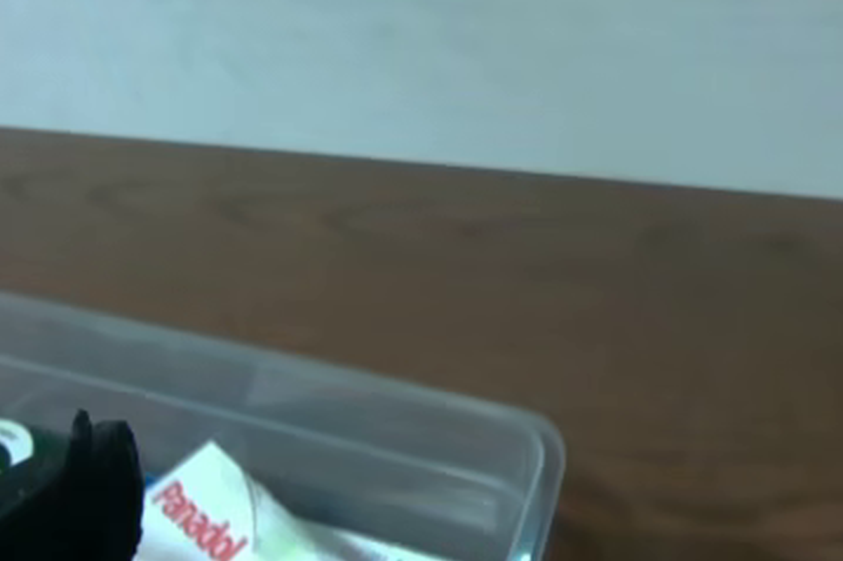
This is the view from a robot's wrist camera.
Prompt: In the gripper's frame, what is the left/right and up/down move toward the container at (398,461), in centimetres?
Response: 4.5 cm left and 13.6 cm down

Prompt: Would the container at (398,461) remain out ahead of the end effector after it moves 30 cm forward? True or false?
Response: false

